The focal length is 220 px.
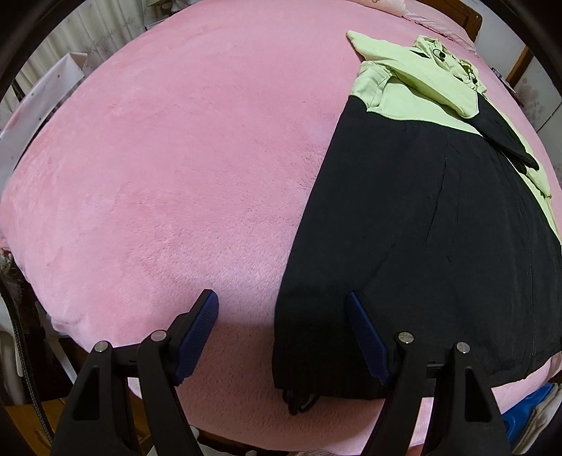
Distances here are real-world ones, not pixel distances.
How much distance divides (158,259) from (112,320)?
2.25 inches

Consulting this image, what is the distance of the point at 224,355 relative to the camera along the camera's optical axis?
104mm

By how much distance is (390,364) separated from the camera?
5.9 centimetres

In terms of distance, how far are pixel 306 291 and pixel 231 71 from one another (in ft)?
0.871

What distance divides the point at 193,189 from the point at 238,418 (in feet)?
0.503

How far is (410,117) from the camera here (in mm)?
173

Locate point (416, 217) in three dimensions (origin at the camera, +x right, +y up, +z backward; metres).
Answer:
(0.096, 0.014, -0.131)

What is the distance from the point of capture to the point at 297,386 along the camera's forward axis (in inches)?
3.76

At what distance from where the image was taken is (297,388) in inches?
3.74

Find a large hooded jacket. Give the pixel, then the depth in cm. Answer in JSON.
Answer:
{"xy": [422, 228], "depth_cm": 12.9}

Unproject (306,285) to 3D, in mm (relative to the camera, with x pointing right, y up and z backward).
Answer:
(14, -26, -113)

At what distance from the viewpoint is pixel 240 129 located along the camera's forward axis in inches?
6.49

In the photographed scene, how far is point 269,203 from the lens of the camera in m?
0.136

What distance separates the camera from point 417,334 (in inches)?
4.15

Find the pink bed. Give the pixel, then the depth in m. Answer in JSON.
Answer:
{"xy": [176, 158], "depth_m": 0.154}

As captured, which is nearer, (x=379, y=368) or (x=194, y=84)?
(x=379, y=368)

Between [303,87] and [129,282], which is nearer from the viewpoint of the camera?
[129,282]

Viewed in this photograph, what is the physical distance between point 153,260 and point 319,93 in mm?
214

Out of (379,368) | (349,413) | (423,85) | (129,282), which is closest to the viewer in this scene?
(379,368)
